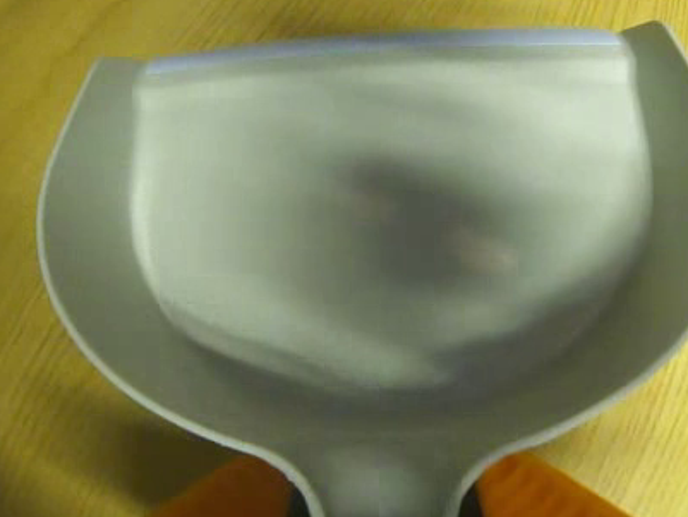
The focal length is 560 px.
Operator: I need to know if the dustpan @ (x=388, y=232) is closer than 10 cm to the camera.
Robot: no
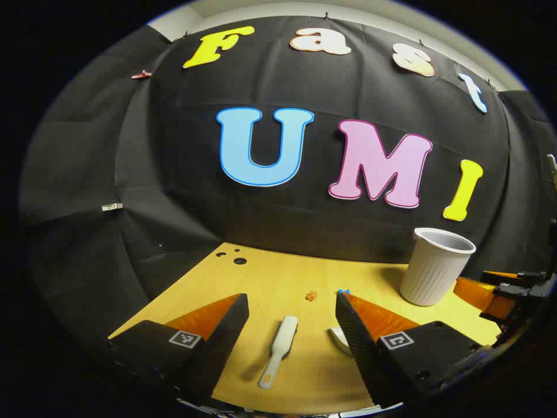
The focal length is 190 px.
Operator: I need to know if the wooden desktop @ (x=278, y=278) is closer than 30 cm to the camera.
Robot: no
